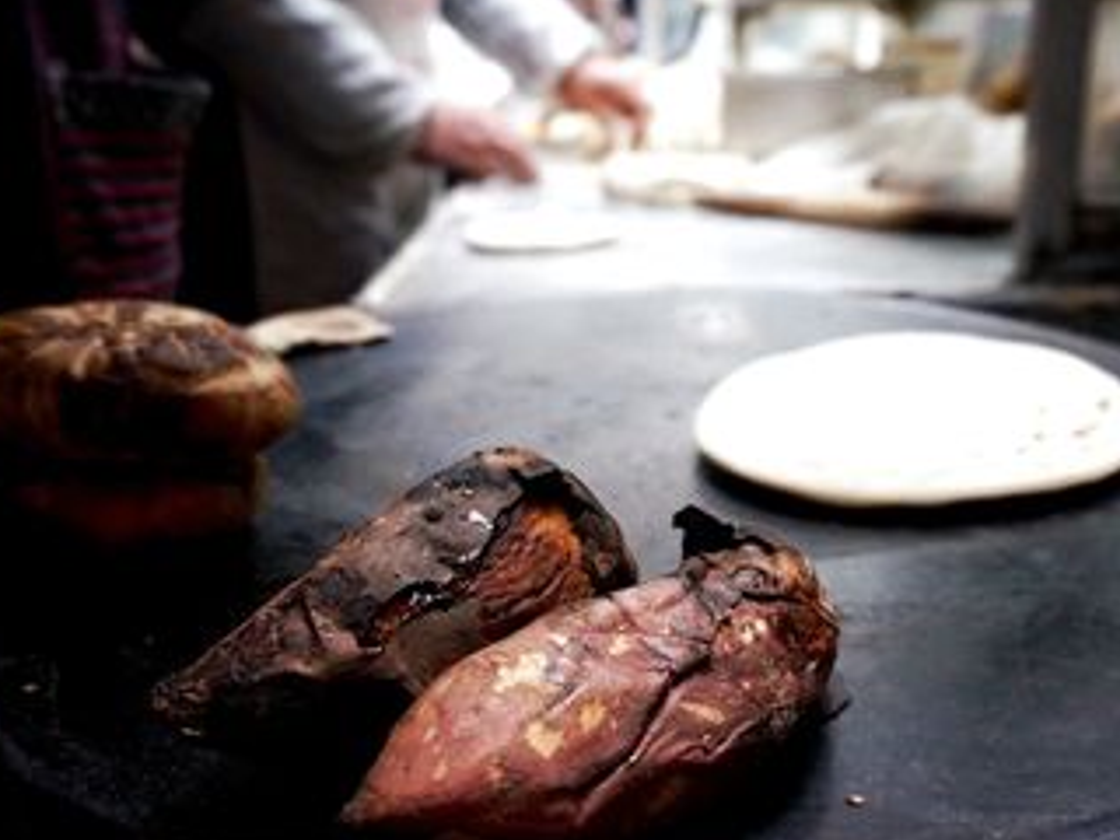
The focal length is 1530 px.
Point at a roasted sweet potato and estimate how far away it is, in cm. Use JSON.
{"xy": [407, 596], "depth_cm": 45.8}
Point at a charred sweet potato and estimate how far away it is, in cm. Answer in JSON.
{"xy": [610, 705], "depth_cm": 42.6}
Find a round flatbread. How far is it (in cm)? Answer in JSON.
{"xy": [922, 421], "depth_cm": 73.5}
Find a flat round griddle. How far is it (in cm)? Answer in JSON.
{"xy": [943, 621], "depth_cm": 56.2}
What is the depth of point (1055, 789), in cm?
46.4
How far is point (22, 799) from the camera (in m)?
0.471
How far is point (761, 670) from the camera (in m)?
0.454
